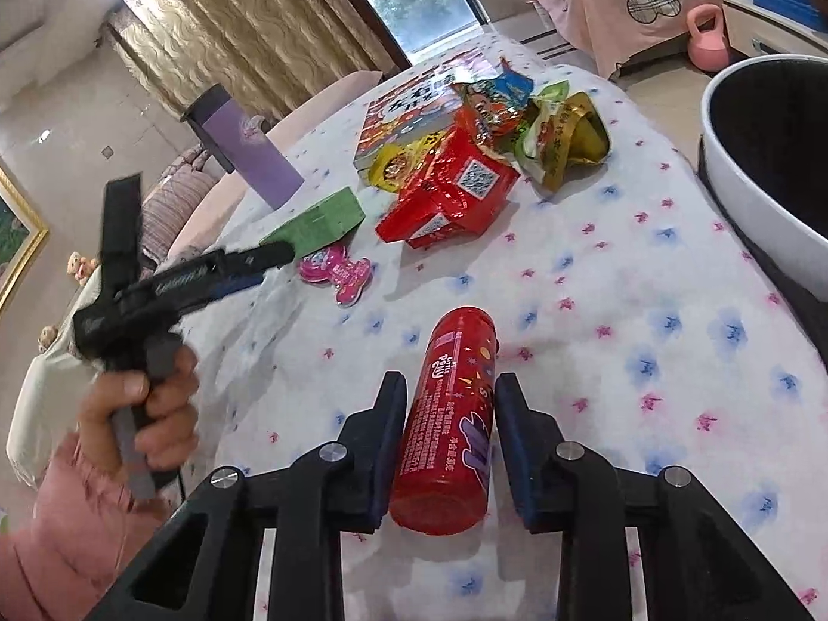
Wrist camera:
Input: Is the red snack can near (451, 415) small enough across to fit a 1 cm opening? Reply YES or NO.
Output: NO
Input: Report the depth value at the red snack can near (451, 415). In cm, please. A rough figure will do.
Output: ~9 cm
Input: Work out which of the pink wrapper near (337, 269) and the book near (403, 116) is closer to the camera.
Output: The pink wrapper
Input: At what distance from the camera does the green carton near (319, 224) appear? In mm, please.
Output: ~270 mm
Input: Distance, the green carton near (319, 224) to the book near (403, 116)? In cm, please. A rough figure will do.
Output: ~15 cm
